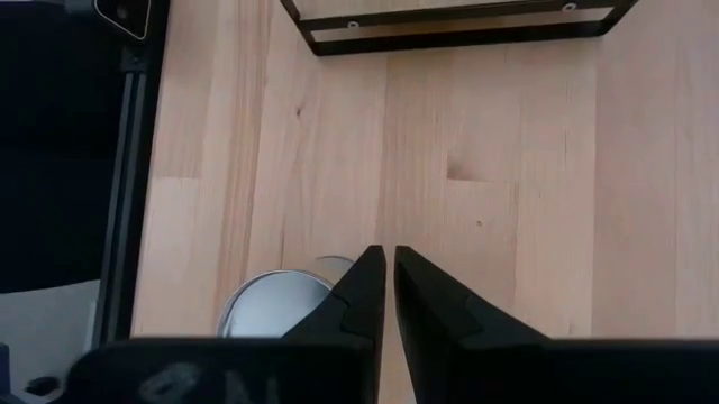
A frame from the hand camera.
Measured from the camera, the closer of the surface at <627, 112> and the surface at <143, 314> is the surface at <627, 112>.
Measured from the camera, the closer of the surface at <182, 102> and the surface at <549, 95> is the surface at <549, 95>.
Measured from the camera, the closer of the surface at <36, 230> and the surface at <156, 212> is the surface at <156, 212>.
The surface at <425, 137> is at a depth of 26 cm.
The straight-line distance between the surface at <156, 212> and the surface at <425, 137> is 22 cm.
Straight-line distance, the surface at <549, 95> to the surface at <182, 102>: 28 cm.
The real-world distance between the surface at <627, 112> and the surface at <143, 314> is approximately 38 cm.
